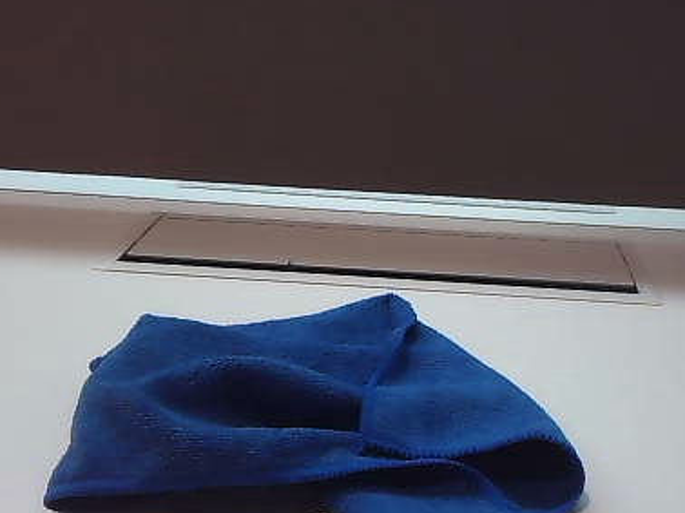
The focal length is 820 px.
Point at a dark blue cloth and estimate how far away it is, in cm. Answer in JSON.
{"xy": [352, 410], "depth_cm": 37.7}
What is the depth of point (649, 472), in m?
0.395
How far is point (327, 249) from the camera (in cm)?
62.8
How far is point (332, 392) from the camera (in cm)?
38.0
